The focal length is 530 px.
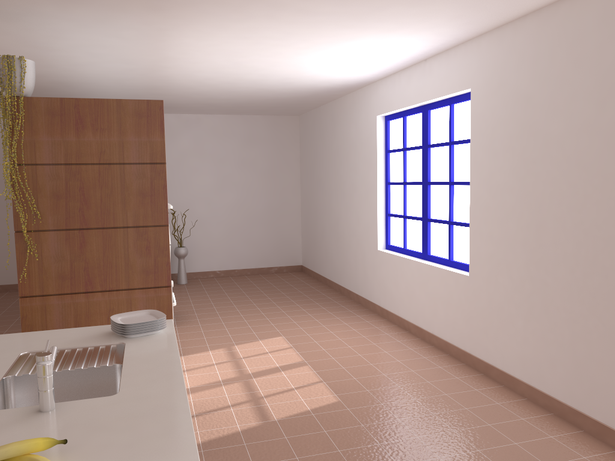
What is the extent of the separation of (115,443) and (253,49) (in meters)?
3.39

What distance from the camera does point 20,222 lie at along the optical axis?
3.20 meters

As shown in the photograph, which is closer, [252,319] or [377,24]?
[377,24]

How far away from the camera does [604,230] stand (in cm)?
289

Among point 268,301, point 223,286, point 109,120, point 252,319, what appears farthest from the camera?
point 223,286

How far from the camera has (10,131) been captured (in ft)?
10.2

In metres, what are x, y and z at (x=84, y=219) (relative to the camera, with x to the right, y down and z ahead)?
(-1.38, -0.07, 3.30)

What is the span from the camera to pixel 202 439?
3063mm

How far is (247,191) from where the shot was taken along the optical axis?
8339 mm

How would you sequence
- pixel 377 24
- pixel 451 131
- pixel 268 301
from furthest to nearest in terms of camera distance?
pixel 268 301
pixel 451 131
pixel 377 24

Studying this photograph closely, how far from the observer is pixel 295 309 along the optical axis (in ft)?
20.1

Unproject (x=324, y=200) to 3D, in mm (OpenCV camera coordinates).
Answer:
(239, -415, 7442)

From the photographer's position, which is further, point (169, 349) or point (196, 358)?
point (196, 358)

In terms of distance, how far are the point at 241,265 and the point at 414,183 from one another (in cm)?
402

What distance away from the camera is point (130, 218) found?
11.1 feet

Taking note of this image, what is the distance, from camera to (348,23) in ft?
11.5

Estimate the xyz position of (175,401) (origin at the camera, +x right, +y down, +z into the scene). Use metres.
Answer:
(-0.41, 0.53, 1.65)

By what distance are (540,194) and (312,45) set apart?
1.99 meters

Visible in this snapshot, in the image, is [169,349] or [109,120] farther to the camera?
[109,120]

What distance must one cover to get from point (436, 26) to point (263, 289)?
4.52 m

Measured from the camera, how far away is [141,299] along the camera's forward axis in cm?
344

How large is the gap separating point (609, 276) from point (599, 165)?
603 mm

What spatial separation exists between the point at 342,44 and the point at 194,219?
186 inches
